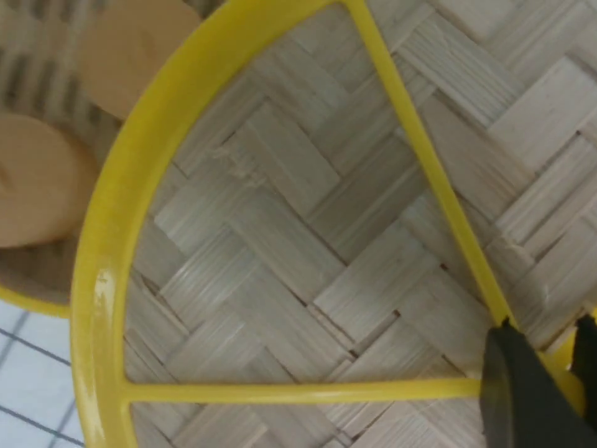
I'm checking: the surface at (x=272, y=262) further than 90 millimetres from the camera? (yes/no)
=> Yes
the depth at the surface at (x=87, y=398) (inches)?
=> Around 5.8 inches
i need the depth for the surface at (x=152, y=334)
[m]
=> Around 0.149 metres
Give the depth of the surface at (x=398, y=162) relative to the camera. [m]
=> Around 0.138 metres
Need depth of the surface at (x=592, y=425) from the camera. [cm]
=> Around 9.2 centimetres
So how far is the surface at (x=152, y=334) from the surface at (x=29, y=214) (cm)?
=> Around 13.6 centimetres
